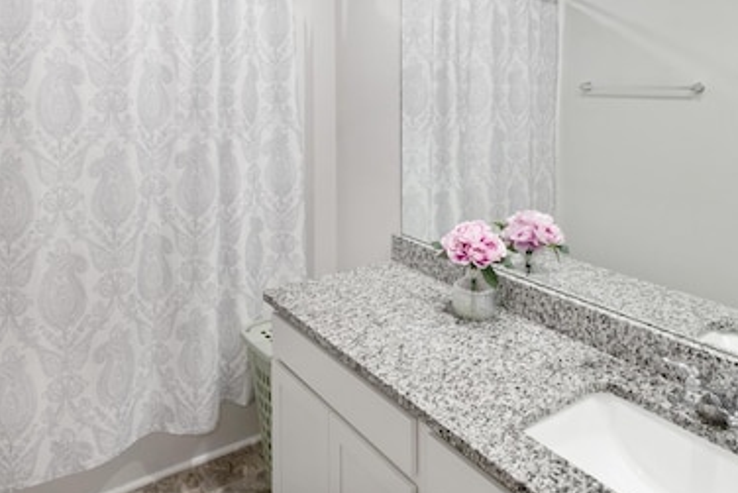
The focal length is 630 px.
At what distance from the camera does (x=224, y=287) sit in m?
2.50

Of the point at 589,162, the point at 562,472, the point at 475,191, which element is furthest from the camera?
the point at 475,191

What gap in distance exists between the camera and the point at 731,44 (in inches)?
50.7

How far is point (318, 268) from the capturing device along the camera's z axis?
9.08 ft

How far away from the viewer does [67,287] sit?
2165mm

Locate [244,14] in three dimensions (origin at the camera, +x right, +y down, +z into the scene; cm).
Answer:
(-48, -89, 237)

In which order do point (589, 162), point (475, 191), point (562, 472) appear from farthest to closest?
point (475, 191), point (589, 162), point (562, 472)

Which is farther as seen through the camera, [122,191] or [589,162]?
[122,191]

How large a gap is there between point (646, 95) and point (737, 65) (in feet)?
0.70

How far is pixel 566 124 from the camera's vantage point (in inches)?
65.8

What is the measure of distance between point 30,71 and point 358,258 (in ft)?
4.45

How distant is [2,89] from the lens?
1975mm

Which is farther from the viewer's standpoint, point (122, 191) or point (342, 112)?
point (342, 112)

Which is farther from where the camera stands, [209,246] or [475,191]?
[209,246]

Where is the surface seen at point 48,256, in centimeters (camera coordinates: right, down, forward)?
(-107, 3, 211)

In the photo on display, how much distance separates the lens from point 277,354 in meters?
1.99

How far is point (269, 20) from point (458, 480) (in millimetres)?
1890

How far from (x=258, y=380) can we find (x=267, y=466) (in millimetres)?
347

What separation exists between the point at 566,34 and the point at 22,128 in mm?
1700

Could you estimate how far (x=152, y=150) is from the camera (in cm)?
225

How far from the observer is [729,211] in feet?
4.44

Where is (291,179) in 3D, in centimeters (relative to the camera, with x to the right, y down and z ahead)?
(-32, -28, 254)

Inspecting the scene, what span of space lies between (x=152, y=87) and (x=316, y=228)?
89 cm
